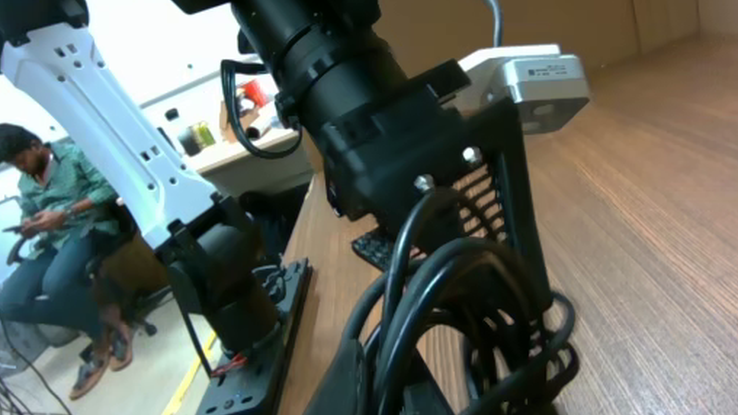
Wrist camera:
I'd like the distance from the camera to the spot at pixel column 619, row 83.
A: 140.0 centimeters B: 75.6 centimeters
B: 75.6 centimeters
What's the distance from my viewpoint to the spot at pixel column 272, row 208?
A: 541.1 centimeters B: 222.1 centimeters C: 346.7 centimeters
B: 222.1 centimeters
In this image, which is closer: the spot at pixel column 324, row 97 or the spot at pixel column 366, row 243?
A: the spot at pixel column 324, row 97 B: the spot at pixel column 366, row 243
A: the spot at pixel column 324, row 97
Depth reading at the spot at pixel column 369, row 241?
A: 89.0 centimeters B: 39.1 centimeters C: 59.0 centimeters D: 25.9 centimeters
D: 25.9 centimeters
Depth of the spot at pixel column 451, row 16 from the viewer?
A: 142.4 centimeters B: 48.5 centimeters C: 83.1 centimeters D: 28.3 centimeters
C: 83.1 centimeters
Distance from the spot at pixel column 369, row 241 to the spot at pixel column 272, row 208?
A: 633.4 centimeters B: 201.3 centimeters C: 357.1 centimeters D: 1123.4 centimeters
B: 201.3 centimeters
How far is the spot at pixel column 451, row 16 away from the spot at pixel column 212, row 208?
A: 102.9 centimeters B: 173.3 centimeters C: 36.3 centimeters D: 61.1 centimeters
D: 61.1 centimeters
